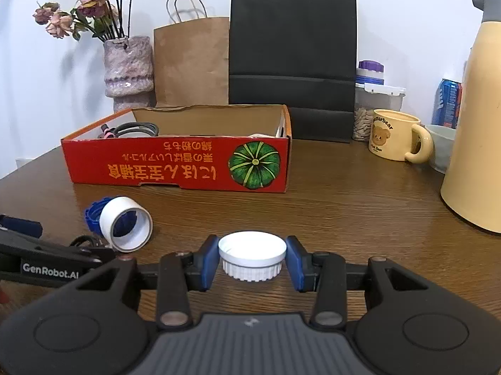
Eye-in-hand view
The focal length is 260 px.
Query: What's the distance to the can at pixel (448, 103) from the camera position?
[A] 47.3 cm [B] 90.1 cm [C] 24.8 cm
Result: [A] 47.3 cm
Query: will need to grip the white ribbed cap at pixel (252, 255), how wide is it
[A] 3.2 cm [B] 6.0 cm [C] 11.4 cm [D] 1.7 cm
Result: [A] 3.2 cm
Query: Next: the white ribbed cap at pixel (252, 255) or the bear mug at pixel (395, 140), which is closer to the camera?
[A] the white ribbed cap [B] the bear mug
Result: [A] the white ribbed cap
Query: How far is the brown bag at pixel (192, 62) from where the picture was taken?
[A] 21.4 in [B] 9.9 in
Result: [A] 21.4 in
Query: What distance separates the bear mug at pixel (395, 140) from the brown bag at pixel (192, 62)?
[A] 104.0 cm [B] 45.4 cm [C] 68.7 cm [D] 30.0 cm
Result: [B] 45.4 cm
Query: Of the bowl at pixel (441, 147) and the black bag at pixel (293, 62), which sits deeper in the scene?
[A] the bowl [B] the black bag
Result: [B] the black bag
